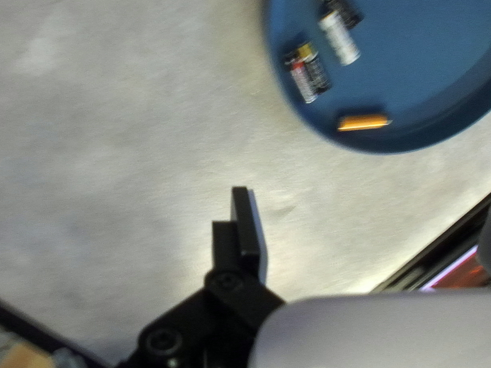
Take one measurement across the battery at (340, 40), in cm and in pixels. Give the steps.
Actual span: about 5.0 cm
Endpoints: (326, 15), (352, 62)
Apparent span = sqrt((352 - 326)^2 + (62 - 15)^2) = 54 px
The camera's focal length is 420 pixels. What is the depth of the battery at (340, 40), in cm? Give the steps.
Depth = focal length * actual span / apparent span = 420 * 5.0 / 54 = 38.9 cm
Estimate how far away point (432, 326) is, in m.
0.07
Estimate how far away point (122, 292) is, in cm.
48.4
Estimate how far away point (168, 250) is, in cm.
46.6
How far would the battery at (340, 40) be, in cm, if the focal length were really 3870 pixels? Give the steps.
Depth = focal length * actual span / apparent span = 3870 * 5.0 / 54 = 358.3 cm
